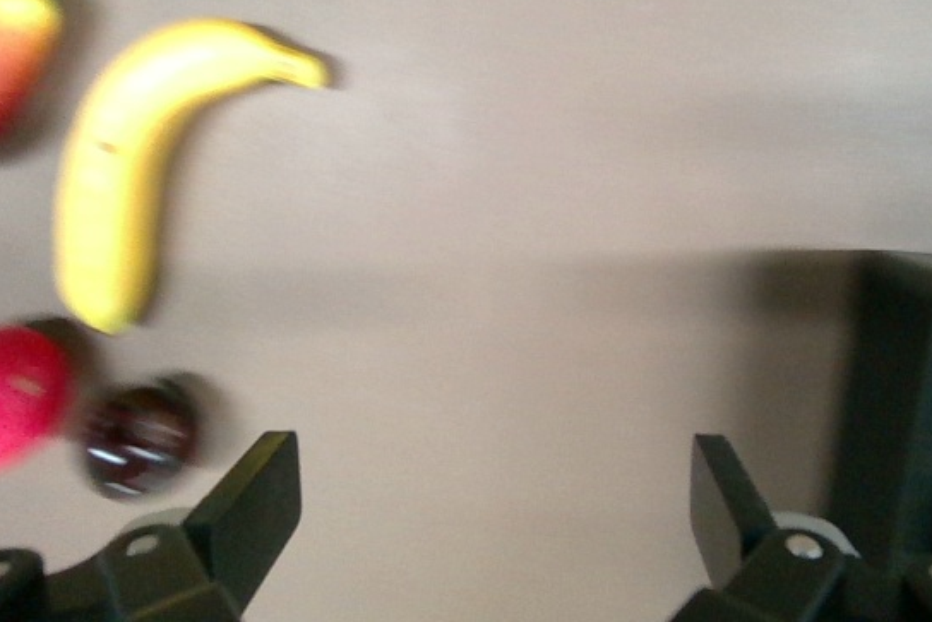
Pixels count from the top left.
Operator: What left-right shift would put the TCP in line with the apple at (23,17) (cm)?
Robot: 23.9 centimeters left
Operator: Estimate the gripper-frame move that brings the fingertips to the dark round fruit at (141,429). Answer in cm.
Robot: 19.3 centimeters left, 6.1 centimeters down and 16.8 centimeters forward
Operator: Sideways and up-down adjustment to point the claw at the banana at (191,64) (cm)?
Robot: 15.8 centimeters left and 12.3 centimeters up
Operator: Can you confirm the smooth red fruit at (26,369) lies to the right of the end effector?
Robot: No
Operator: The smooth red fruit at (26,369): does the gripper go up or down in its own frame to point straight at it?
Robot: Down
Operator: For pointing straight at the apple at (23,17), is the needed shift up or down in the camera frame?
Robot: Up
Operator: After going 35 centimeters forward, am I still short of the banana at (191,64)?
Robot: No
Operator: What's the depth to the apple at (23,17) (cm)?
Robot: About 31.9 centimeters
